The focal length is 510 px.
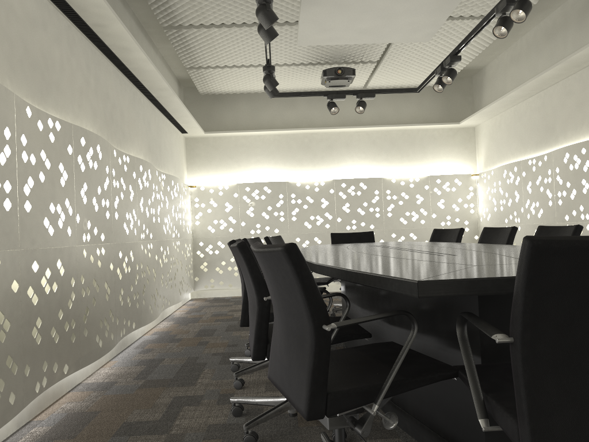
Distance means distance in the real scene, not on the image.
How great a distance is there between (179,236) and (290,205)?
1467 mm

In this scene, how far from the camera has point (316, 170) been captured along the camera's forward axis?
648cm

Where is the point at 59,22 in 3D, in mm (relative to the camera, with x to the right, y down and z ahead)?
(-1269, -1073, 2755)

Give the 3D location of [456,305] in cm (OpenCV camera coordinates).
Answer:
(51, 26, 159)

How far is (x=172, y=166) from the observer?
18.4 feet

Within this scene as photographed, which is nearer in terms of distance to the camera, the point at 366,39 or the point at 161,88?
the point at 366,39

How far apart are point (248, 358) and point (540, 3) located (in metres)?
3.91

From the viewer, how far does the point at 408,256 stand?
218 cm

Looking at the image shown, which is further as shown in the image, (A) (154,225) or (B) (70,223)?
(A) (154,225)

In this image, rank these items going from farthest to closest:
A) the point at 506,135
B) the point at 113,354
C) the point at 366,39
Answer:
the point at 506,135, the point at 366,39, the point at 113,354

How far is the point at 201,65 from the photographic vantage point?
16.8 feet

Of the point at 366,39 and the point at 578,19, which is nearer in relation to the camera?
the point at 366,39

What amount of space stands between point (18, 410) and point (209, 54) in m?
3.64

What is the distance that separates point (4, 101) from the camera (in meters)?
2.03

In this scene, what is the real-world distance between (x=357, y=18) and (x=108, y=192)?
1.96 m

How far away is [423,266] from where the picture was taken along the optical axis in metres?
1.61

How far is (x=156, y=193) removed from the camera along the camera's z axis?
4525mm

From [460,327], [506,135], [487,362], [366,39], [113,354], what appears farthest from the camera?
[506,135]

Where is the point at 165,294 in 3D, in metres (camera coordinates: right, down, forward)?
(-1.21, 0.69, 4.79)

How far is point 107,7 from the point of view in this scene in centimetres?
272

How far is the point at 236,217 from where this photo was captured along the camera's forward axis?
6.29 m

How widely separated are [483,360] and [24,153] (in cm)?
208

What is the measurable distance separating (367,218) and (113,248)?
370 cm
